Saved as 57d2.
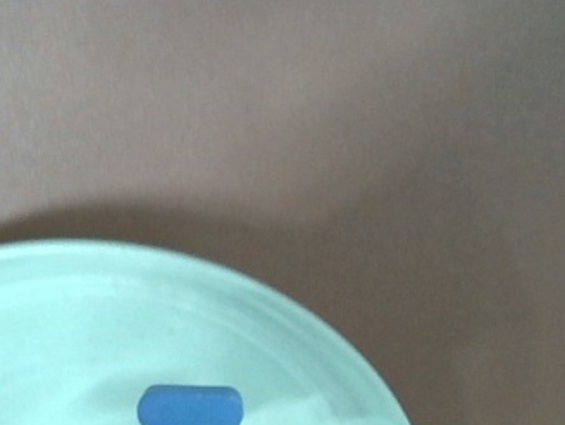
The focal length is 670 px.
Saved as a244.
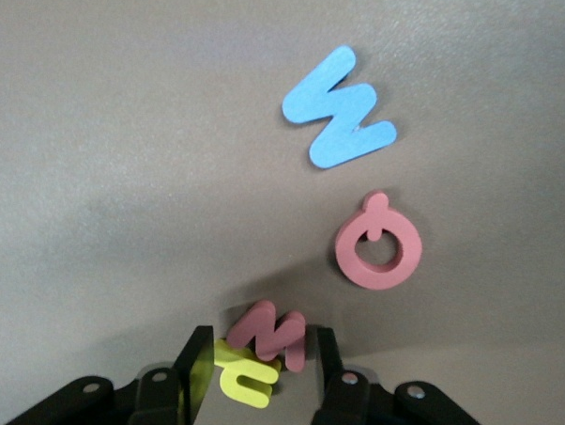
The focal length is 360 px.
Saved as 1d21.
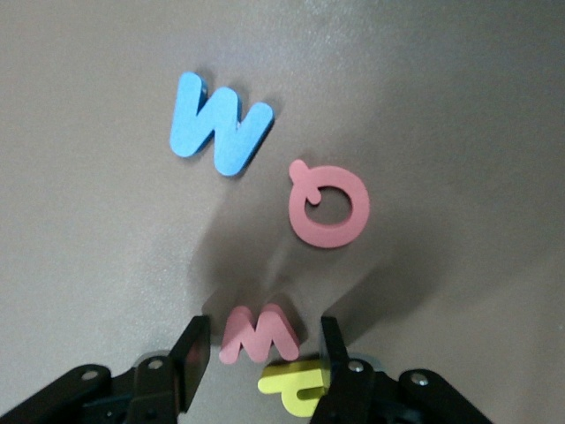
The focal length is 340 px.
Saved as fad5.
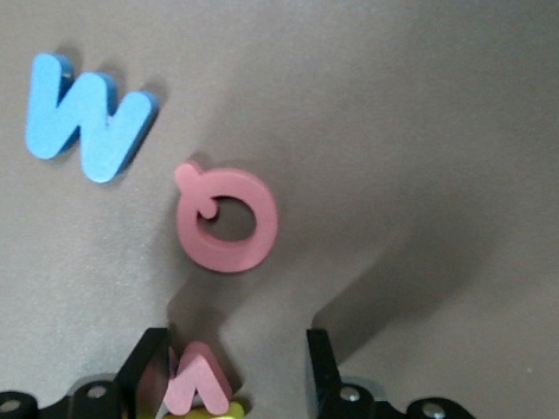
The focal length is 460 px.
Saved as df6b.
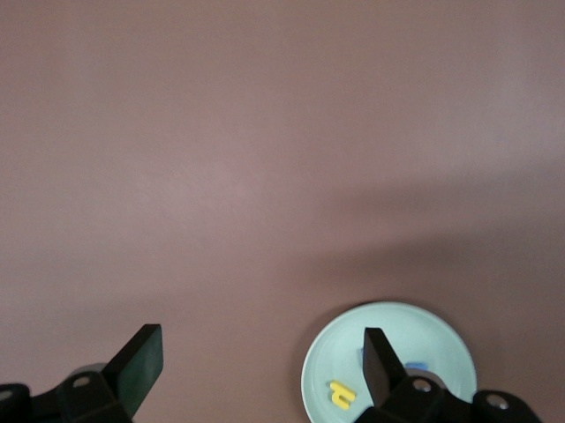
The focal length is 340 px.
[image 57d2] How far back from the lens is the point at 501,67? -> Approx. 18.7 cm
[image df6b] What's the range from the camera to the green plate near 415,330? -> Approx. 40.8 cm
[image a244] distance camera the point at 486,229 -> Approx. 14.2 cm
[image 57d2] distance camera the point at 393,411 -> Approx. 17.5 cm
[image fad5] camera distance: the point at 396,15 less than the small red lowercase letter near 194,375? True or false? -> True
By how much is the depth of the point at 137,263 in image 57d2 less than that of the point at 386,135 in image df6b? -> 23.3 cm
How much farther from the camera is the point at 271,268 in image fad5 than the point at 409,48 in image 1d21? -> 2.4 cm
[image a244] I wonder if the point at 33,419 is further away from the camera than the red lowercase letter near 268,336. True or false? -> False
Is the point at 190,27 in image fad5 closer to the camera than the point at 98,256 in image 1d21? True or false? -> True
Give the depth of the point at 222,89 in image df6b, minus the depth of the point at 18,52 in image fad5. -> 27.1 cm
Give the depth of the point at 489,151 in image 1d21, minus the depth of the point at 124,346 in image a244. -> -4.0 cm
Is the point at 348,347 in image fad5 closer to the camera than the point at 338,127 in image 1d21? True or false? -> False
